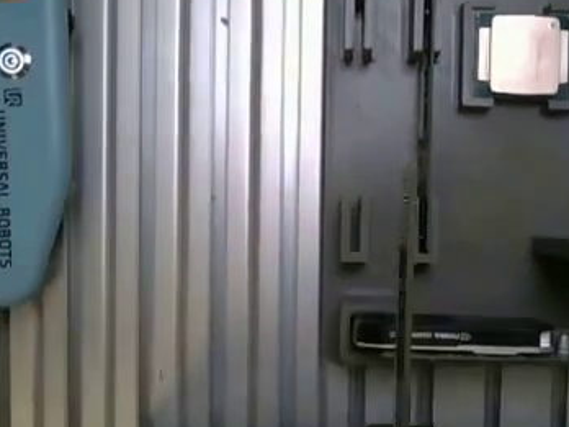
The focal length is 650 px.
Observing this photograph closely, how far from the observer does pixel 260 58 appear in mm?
370

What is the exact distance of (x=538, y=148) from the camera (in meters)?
0.350

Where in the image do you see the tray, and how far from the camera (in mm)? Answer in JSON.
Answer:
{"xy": [499, 206], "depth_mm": 350}

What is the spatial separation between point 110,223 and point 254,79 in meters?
0.114

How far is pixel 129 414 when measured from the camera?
1.208ft

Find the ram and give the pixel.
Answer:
[399,319]

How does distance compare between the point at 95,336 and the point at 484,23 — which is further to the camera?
the point at 95,336

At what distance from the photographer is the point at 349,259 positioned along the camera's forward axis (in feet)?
1.103

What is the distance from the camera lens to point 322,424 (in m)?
0.362

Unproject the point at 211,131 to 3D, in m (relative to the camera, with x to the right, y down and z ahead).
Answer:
(-0.040, -0.045, 0.369)

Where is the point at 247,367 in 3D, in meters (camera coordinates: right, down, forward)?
(-0.020, 0.087, 0.365)

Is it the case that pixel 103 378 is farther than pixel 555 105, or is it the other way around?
pixel 103 378

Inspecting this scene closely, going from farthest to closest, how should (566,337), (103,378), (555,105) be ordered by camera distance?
(103,378)
(555,105)
(566,337)

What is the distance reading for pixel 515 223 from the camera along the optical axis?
34.9 centimetres

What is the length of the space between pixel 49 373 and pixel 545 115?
1.029 ft

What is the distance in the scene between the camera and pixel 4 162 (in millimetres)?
340

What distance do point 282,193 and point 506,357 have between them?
15.3cm

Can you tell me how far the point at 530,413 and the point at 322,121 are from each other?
0.206 metres

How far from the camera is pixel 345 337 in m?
0.324
